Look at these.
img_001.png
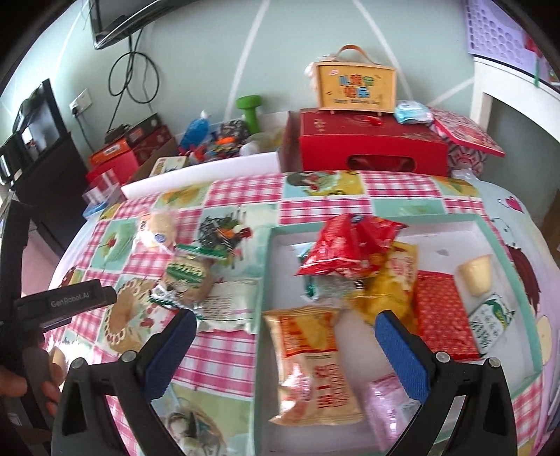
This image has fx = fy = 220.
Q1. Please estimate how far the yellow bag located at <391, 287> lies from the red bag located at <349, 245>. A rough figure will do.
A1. 5 cm.

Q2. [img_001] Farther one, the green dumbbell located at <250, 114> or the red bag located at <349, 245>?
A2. The green dumbbell.

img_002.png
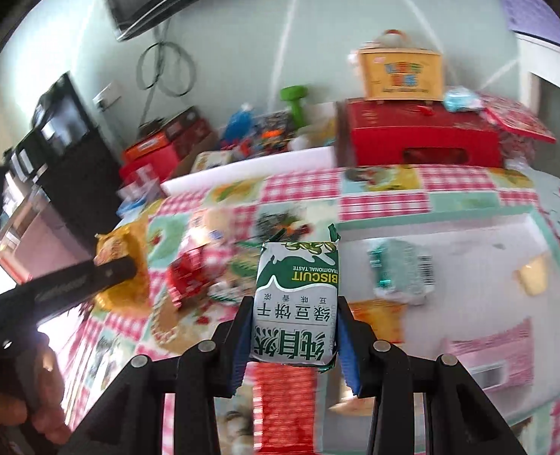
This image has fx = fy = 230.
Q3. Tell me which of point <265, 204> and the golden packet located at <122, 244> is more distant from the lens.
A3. Point <265, 204>.

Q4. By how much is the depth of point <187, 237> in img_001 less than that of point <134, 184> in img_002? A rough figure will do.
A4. 27 cm.

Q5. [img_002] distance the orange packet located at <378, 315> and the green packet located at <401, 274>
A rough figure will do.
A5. 4 cm.

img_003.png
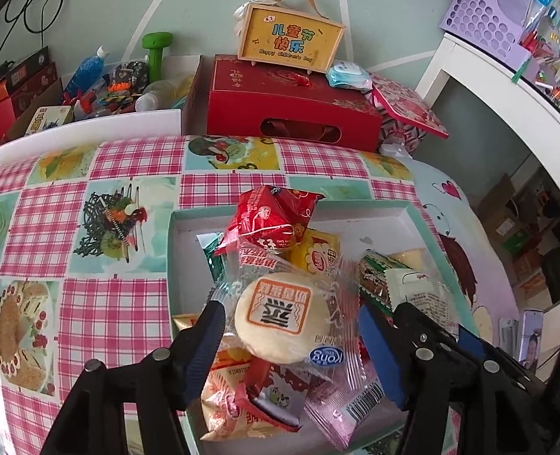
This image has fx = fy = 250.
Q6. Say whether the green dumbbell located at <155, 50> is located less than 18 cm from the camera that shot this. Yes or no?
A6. No.

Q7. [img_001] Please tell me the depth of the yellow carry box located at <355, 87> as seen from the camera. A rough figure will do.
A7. 40 cm.

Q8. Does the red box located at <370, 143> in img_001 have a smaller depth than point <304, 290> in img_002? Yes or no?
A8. No.

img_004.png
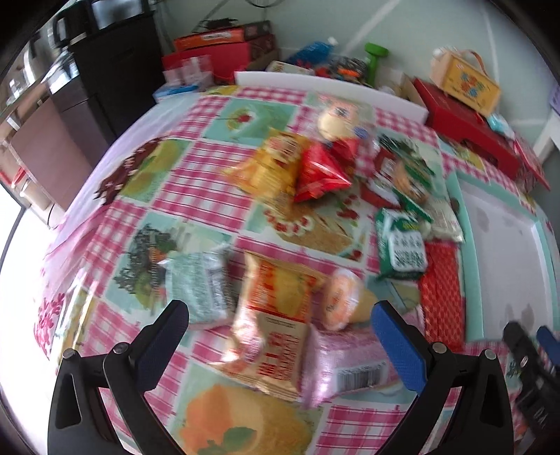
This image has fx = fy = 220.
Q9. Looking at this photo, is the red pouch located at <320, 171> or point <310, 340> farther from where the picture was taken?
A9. The red pouch located at <320, 171>.

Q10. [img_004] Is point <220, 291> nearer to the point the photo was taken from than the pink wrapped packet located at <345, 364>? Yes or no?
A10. No.

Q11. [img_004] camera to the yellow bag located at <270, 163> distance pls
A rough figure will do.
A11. 18 cm.

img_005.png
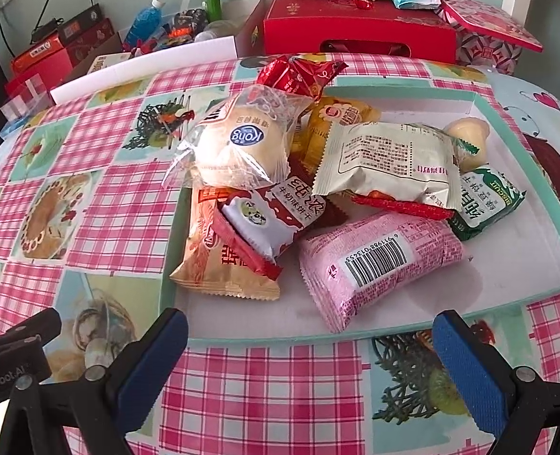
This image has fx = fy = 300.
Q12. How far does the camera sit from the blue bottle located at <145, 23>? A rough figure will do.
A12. 52 cm.

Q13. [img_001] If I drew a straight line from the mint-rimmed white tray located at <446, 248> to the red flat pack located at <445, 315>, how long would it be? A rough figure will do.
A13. 11 cm.

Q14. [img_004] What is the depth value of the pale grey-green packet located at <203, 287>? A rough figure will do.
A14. 16 cm.

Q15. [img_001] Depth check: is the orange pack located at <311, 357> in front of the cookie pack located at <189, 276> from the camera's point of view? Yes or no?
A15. Yes.

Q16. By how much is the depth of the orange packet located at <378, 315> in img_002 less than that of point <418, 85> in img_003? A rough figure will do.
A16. 39 cm.

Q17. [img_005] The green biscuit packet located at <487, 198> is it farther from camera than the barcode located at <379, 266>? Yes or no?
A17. Yes.

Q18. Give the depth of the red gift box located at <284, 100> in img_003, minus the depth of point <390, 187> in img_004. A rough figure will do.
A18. 18 cm.

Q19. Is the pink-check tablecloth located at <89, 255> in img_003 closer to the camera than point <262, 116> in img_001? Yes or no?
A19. Yes.

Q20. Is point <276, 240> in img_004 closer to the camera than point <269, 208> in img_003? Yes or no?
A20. No.

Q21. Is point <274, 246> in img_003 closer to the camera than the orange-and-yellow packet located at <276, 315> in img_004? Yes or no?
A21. No.

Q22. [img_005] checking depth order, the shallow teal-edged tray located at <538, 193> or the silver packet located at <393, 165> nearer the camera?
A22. The silver packet.

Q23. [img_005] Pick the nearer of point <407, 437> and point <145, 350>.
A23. Point <145, 350>.

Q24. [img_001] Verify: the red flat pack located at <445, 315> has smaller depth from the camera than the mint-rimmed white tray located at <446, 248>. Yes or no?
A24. Yes.

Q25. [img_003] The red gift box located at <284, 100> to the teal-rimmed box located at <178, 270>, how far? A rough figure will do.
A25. 32 cm.

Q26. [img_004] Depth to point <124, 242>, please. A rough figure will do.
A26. 20 cm.

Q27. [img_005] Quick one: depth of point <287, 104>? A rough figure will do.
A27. 17 cm.

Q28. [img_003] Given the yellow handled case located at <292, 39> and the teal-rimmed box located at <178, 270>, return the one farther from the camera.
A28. The yellow handled case.

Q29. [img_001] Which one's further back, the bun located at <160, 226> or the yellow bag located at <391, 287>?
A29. The bun.

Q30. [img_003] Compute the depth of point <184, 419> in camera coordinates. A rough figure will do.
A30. 14 cm.

